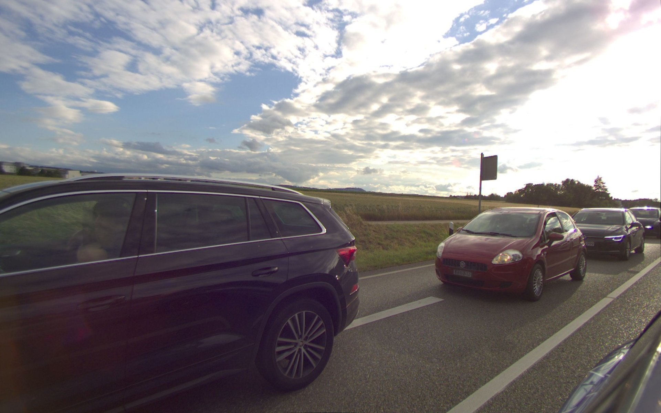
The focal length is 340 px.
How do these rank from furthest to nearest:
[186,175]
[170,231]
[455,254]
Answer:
[455,254] → [186,175] → [170,231]

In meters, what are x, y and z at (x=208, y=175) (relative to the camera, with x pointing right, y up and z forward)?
(-0.91, 0.20, 2.66)

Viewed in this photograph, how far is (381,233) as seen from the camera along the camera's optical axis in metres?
14.3

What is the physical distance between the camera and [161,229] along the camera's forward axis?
7.64 feet

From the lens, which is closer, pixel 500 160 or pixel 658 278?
pixel 658 278

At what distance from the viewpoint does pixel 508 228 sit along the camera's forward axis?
7236 mm

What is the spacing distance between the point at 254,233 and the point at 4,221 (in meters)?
1.49

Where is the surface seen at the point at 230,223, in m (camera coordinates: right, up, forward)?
(-0.82, -0.18, 2.92)

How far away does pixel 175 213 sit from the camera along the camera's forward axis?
242cm

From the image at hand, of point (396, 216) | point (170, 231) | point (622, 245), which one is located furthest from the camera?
point (396, 216)

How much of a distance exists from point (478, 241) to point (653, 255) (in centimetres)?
870

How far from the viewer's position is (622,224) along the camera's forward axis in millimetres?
9936

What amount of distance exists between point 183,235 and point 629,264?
1091 cm

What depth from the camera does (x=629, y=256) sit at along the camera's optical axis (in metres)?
9.68

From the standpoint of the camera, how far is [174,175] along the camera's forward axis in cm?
243

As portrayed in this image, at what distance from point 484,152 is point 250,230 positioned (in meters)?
14.6

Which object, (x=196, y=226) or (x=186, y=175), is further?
(x=186, y=175)

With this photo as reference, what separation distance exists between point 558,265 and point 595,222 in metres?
5.83

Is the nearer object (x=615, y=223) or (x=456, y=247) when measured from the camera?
(x=456, y=247)

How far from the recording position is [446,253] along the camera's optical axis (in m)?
5.88

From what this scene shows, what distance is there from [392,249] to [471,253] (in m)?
6.55

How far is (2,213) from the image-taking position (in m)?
1.71

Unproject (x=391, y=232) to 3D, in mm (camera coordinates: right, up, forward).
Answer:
(2792, -1251, 14640)
